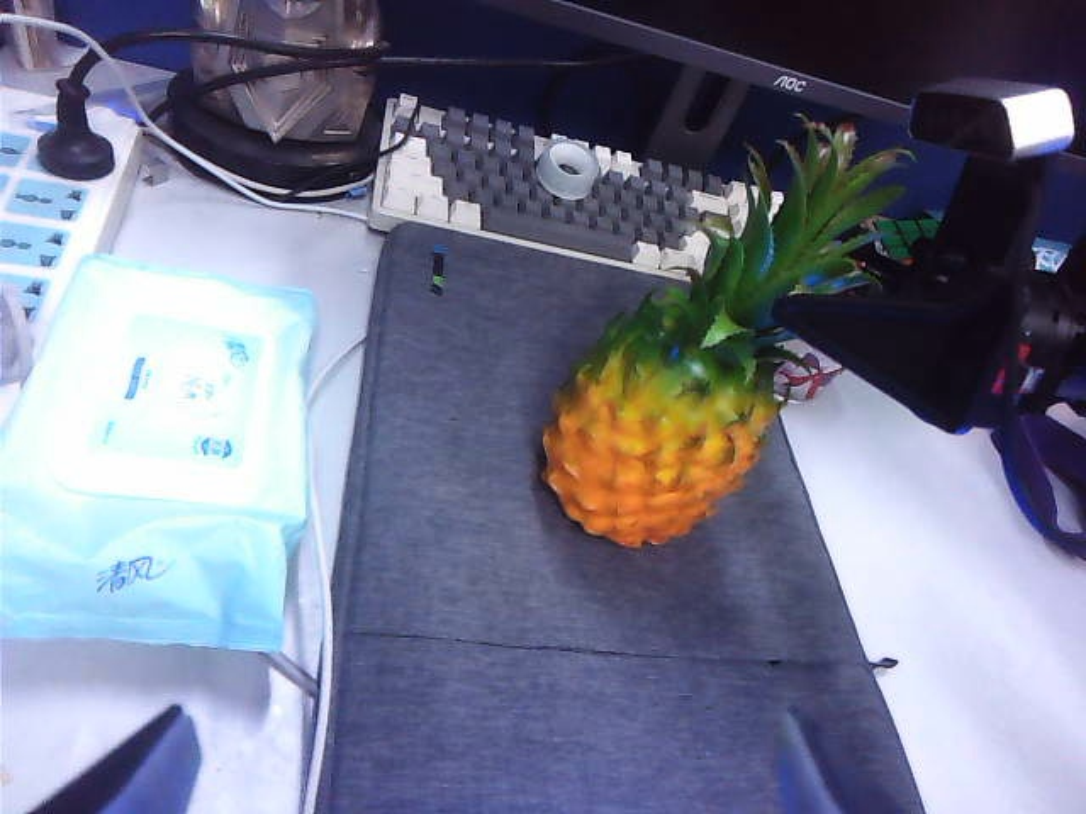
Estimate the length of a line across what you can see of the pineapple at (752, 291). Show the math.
True size ≈ 21.1 cm
Edges: (585, 529), (852, 151)
Size in pixels = √((852 - 585)² + (529 - 151)²) = 463 px
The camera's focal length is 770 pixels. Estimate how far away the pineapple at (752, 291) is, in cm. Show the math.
Depth = focal length × true size / size in pixels = 770 × 21.1 / 463 = 35.1 cm
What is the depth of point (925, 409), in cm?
31.1
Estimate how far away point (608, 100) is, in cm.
67.2
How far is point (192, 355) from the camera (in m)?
0.364
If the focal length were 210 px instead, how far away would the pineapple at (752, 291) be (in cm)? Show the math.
Depth = focal length × true size / size in pixels = 210 × 21.1 / 463 = 9.6 cm
